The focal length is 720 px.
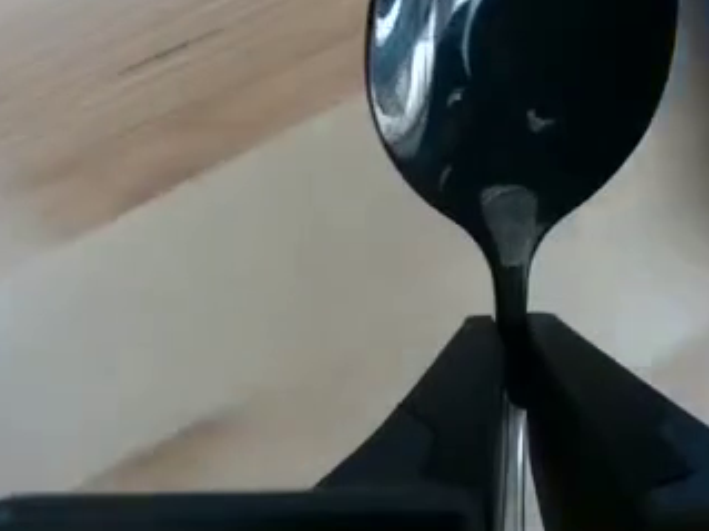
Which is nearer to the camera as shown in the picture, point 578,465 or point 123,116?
point 578,465

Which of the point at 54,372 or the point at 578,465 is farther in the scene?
the point at 54,372

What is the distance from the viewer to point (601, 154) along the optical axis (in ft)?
0.303

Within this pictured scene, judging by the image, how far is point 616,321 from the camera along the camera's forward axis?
0.621ft

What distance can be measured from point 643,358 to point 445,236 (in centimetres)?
7.1

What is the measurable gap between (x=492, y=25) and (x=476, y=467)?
55mm

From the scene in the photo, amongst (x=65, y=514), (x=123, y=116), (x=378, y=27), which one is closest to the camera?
(x=65, y=514)

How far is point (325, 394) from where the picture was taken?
0.580 feet

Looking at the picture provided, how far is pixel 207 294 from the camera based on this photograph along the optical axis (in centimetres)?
16.3

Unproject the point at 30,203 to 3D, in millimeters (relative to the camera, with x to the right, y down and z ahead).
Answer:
(-63, -12, 149)

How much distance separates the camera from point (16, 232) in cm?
15.0

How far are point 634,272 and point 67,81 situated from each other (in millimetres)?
141

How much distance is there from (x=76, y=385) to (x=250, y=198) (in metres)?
0.054

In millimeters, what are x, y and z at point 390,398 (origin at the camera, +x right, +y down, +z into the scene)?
(9, 33, 181)

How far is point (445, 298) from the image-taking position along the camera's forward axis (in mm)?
176

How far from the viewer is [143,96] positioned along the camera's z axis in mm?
147

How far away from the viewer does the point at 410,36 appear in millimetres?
89

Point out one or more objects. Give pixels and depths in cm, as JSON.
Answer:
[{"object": "thin silvery metal spoon", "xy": [518, 27], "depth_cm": 8.8}]
